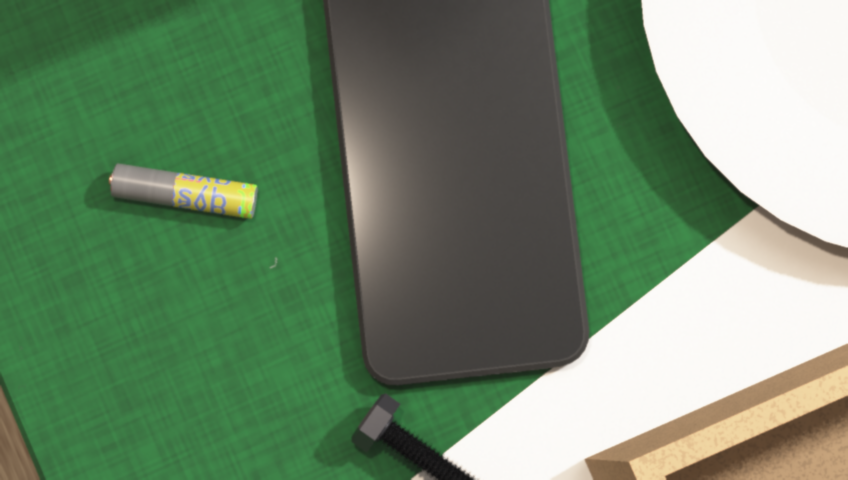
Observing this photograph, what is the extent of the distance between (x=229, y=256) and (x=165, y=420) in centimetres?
5.4

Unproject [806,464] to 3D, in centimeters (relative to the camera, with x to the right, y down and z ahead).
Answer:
(11.7, 6.9, 60.6)

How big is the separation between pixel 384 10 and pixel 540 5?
0.049 m

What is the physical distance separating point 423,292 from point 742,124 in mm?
111

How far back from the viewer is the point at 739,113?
1.993 ft

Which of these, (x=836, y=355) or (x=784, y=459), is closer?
(x=836, y=355)

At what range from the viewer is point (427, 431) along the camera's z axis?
60.9 centimetres

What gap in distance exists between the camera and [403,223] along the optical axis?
1.991 feet

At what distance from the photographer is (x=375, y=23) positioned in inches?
24.14

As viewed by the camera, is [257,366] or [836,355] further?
[257,366]

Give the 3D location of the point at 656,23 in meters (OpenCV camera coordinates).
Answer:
(0.071, -0.066, 0.606)

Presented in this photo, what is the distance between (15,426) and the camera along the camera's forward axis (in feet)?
4.925

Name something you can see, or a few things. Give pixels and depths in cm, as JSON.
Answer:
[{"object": "battery", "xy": [183, 190], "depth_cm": 60.5}]

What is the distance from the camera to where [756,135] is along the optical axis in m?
0.607

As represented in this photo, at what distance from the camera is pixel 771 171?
604mm

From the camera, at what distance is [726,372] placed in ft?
2.006

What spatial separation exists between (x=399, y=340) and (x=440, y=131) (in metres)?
0.066

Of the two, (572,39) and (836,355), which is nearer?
(836,355)
